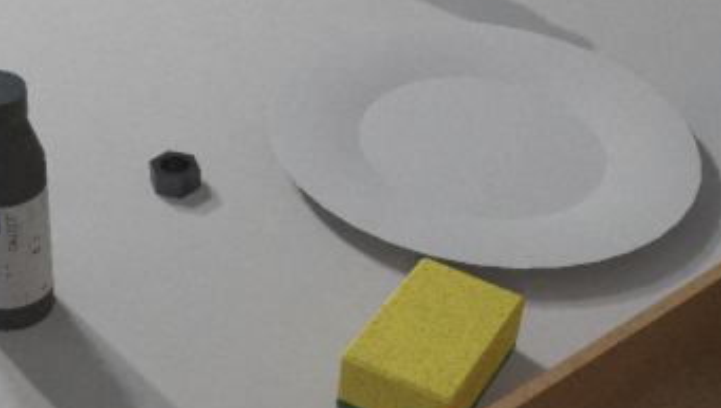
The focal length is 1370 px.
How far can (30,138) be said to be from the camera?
0.635m

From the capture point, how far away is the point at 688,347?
68.8cm

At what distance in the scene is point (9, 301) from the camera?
670 mm

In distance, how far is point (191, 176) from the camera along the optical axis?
777mm
